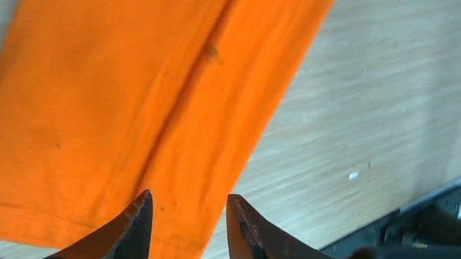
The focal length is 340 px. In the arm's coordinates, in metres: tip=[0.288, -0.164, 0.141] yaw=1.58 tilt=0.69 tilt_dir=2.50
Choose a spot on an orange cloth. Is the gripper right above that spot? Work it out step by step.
Orange cloth: at (148, 62)
Going straight down, the gripper lands at: (117, 127)
Gap right in the image ≈ 0.024 m
Gap up in the image ≈ 0.047 m
Image right, in the arm's axes = (cos(yaw), sin(yaw)) = (cos(1.58), sin(1.58)) = (-0.009, 1.000)
Image up, in the arm's axes = (-sin(yaw), cos(yaw)) = (-1.000, -0.009)
Move = gap right * image right + gap up * image up = 0.024 * (-0.009, 1.000) + 0.047 * (-1.000, -0.009) = (-0.047, 0.024) m
Goal = tip + move = (0.288, -0.164) + (-0.047, 0.024) = (0.241, -0.140) m
Length of the move = sqrt((-0.047)^2 + 0.024^2) = 0.053 m
Lined up (within 0.02 m)? 0.053 >= 0.02, so no
